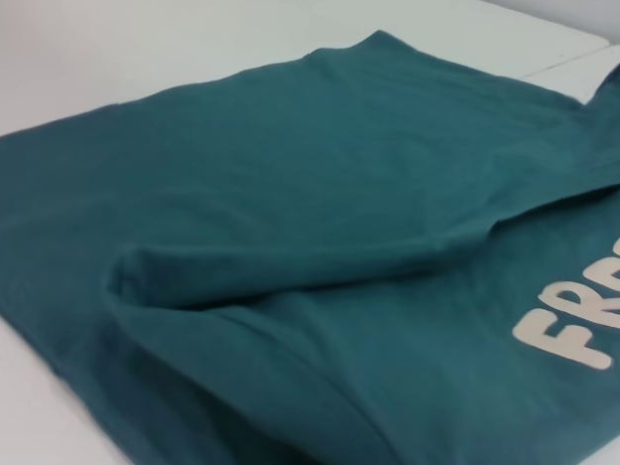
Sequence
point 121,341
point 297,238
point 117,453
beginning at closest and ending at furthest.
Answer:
point 117,453, point 121,341, point 297,238

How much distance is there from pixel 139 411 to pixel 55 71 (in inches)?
16.39

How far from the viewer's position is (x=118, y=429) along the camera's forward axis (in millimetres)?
248

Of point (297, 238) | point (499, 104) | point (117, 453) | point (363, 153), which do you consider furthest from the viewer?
point (499, 104)

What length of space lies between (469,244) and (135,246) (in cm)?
19.5

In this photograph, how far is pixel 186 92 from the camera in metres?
0.54

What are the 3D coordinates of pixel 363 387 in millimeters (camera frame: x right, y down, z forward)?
(24, 69, 272)

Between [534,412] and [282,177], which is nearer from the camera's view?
[534,412]

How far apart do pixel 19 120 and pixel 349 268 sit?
0.993ft

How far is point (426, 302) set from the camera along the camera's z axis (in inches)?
13.04

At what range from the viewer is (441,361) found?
29.1cm

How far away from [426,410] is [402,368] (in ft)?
0.08

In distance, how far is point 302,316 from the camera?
0.30m

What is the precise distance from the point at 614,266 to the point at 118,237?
0.973ft

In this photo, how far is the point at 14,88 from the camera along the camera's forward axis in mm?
524

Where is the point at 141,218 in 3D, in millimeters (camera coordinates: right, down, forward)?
(-104, -9, 375)

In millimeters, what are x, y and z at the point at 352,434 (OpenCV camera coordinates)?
(18, 84, 253)

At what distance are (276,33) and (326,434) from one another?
0.56 m

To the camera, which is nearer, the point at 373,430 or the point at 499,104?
the point at 373,430

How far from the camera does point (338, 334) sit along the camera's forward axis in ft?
0.98

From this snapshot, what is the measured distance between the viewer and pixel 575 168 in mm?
471

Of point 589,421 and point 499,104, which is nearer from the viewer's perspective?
point 589,421

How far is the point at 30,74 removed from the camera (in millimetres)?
554
